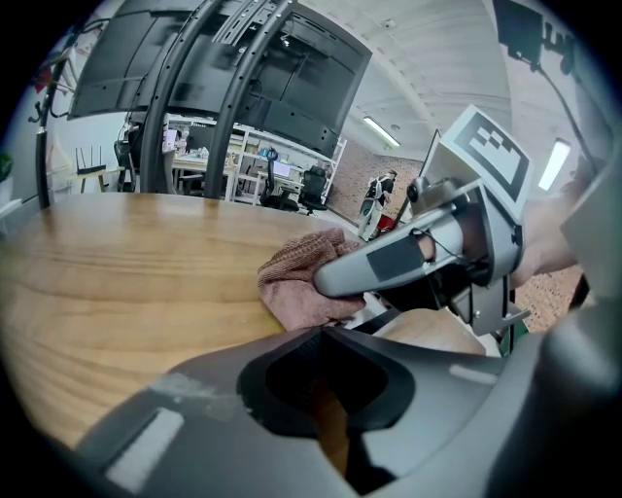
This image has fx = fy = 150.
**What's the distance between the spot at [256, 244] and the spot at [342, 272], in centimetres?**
17.6 centimetres

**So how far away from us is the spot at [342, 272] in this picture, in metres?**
0.097 metres

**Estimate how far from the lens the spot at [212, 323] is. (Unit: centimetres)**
10.0 centimetres

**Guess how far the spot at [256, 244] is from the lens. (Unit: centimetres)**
22.9 centimetres

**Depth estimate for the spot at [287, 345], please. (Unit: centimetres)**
7.9 centimetres

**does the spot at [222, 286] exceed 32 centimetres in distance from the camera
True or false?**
False

